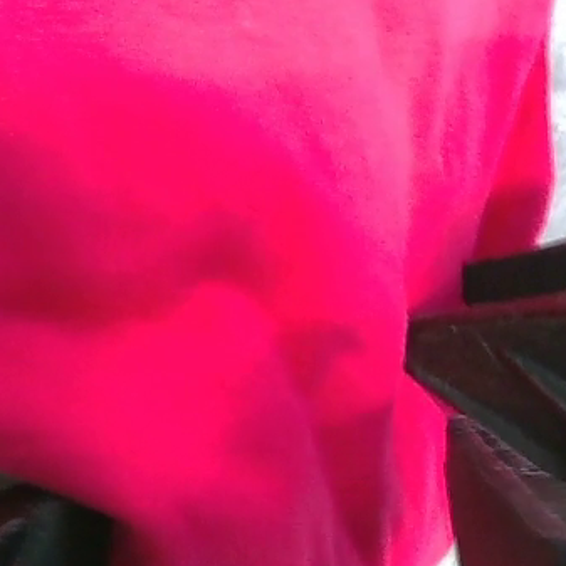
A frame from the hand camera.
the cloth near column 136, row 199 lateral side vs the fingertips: left
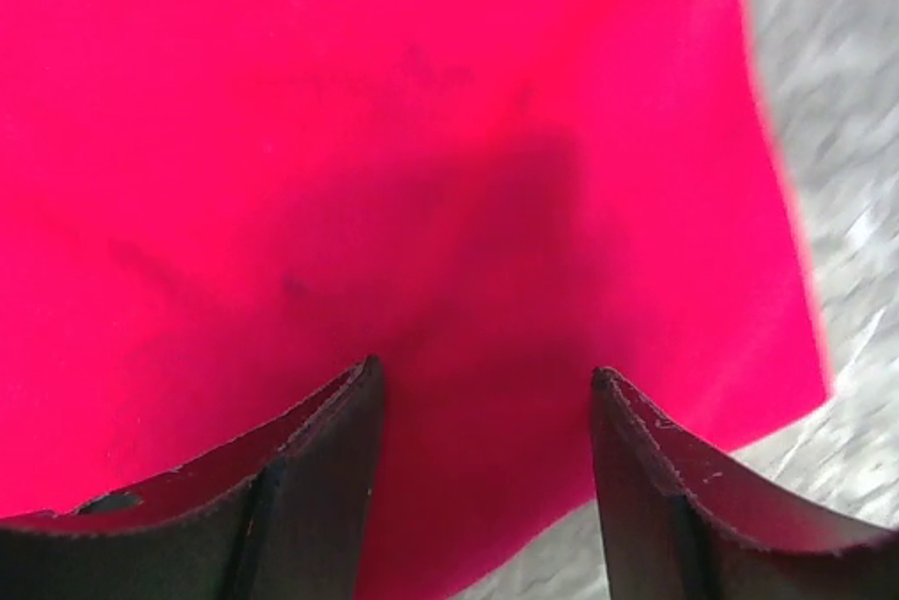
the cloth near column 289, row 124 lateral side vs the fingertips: left
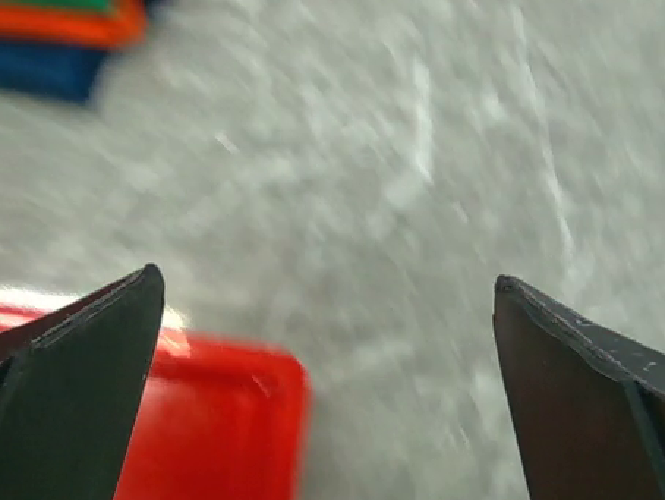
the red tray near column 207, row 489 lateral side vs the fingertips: left
